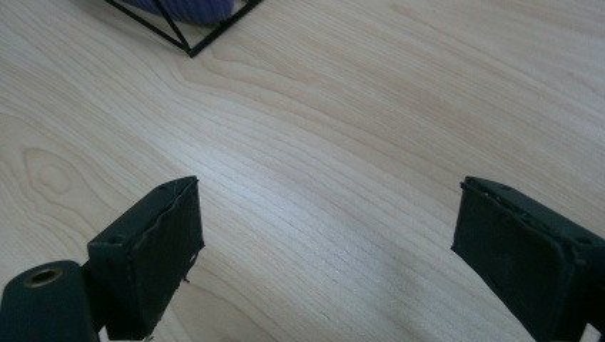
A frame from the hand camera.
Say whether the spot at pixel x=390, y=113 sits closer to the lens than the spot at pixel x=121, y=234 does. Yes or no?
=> no
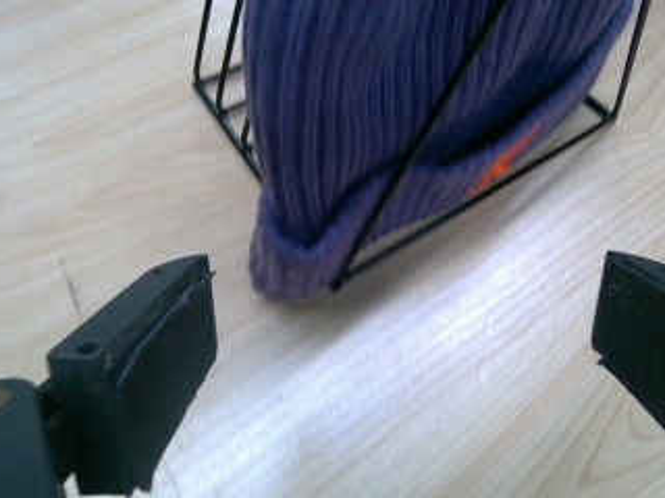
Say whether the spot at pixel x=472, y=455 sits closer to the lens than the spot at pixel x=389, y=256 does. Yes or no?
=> yes
